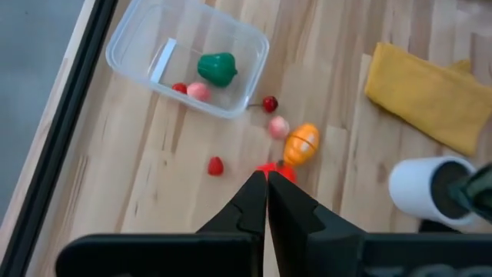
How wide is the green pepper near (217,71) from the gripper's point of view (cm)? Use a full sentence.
The real-world width of the green pepper near (217,71) is close to 5.2 cm.
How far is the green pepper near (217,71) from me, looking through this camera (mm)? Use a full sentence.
The distance between the lens and the green pepper near (217,71) is 346 mm.
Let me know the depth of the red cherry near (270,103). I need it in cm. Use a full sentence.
The red cherry near (270,103) lies at roughly 37.5 cm from the camera.
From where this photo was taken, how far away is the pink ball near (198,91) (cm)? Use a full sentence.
The pink ball near (198,91) has a depth from the camera of 34.8 cm.
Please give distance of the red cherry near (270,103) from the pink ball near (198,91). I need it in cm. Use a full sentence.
The direct distance between the red cherry near (270,103) and the pink ball near (198,91) works out to 10.8 cm.
